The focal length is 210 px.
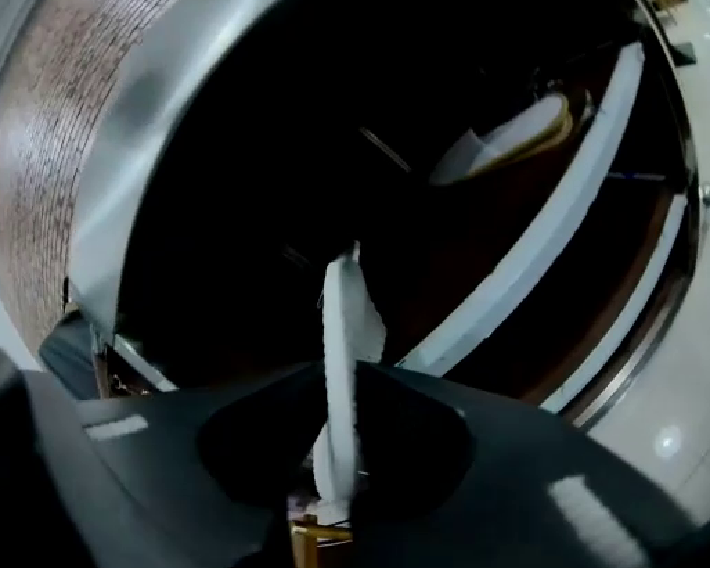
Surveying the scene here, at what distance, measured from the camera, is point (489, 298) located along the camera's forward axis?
0.504 ft

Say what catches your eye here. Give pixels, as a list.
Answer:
- slipper [343,358]

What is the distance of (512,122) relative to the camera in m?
0.19

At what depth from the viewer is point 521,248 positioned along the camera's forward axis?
5.78 inches

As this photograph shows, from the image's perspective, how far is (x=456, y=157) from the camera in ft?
0.90

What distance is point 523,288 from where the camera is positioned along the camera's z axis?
143 mm

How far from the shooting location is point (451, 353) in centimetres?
16.7

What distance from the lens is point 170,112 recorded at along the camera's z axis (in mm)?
371

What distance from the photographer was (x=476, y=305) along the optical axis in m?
0.16
